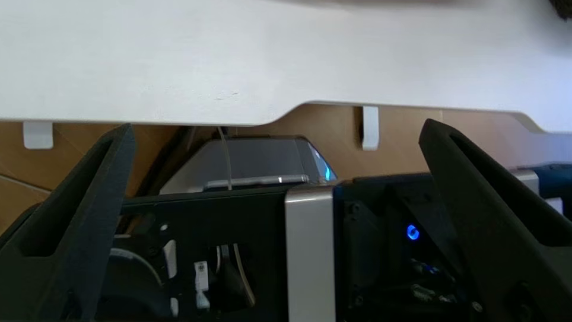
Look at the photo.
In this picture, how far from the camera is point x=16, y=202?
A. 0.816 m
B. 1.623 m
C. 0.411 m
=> A
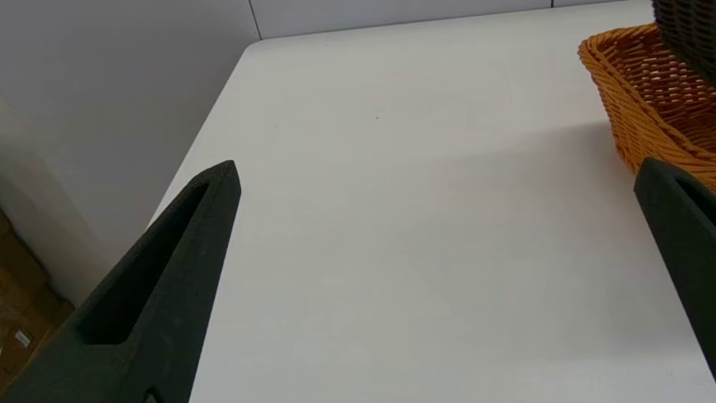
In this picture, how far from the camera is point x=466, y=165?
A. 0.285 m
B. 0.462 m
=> B
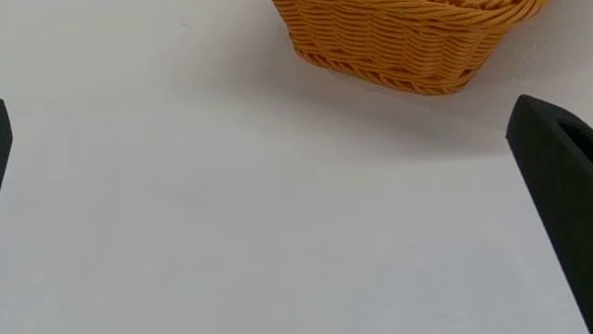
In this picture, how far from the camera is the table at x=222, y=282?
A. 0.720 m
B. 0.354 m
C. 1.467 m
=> B
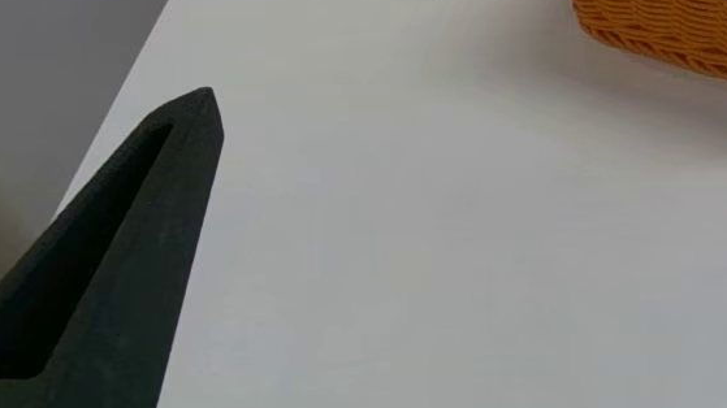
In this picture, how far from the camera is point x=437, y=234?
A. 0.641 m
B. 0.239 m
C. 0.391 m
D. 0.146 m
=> C
